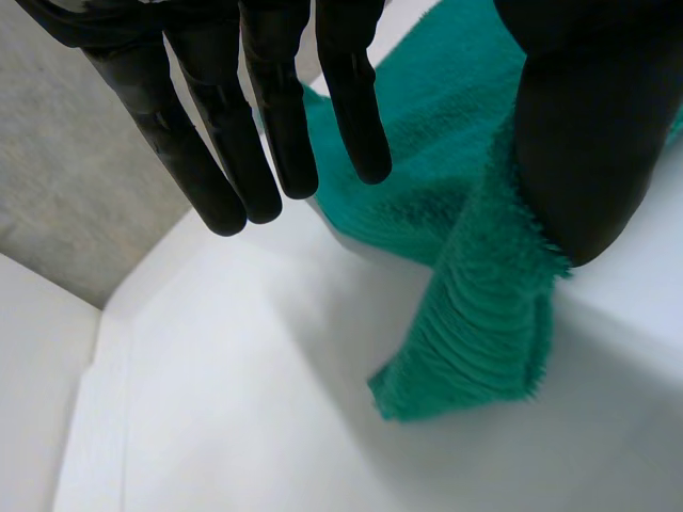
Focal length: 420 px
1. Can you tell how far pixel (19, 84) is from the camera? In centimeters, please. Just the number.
45.2
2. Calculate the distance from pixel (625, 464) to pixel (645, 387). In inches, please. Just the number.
0.8
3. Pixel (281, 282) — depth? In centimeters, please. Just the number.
27.1
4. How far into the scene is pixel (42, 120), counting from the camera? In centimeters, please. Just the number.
47.1
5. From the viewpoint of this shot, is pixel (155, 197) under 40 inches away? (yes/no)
Yes
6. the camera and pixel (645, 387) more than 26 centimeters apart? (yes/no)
No
